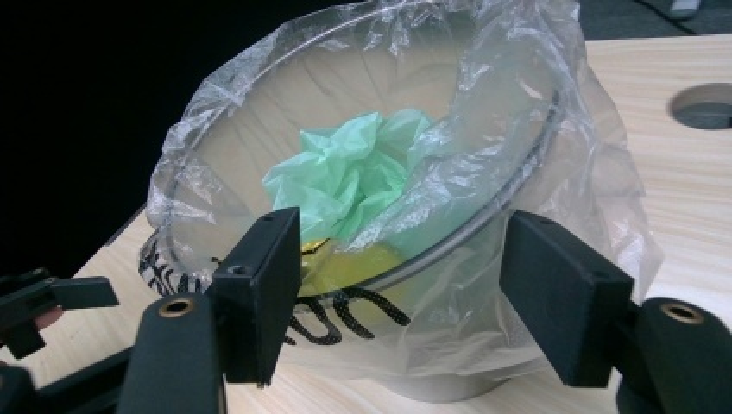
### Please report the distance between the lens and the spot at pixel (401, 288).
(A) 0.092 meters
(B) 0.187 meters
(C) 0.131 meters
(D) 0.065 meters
(A) 0.092 meters

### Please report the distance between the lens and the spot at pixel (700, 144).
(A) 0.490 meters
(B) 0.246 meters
(B) 0.246 meters

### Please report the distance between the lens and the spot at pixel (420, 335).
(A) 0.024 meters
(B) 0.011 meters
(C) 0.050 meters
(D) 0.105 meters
(D) 0.105 meters

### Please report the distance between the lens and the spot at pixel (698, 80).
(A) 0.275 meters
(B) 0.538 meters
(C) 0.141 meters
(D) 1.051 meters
(A) 0.275 meters

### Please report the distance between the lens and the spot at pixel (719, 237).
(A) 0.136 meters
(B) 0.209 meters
(B) 0.209 meters

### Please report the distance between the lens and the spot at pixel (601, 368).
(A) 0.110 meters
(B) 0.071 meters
(B) 0.071 meters

